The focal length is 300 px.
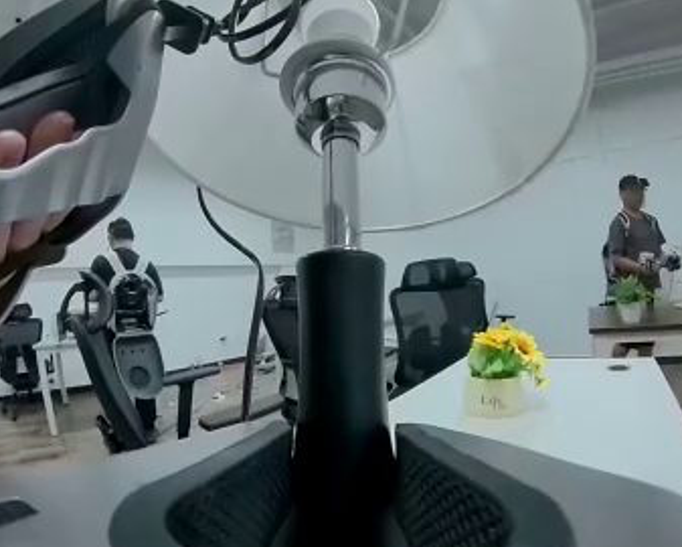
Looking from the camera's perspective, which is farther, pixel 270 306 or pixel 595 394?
pixel 270 306

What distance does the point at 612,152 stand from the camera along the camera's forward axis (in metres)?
2.321

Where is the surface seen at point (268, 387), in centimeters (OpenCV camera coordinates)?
(-78.4, 122.9, 313.9)

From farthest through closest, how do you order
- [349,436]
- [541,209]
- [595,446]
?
1. [541,209]
2. [595,446]
3. [349,436]

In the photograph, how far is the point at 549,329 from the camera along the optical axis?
110.56 inches

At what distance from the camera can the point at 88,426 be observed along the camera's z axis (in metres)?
2.230

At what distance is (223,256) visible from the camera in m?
4.527

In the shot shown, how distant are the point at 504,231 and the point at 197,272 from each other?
4.079 m

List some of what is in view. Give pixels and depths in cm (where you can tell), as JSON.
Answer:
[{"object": "shade", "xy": [502, 69]}, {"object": "small yellow flower pot", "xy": [498, 365], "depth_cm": 54.5}]

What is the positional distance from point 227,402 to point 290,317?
6.213ft

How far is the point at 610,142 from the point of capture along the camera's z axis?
2325 mm

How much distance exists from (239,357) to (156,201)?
2.601 metres

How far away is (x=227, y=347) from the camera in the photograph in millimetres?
4431

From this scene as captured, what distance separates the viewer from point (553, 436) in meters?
0.435

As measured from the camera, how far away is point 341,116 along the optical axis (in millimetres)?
111

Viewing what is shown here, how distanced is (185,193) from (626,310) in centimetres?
489.2

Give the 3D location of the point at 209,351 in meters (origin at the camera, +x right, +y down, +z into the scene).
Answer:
(-1.924, 1.137, 4.219)

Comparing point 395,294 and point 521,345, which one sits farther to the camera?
point 395,294
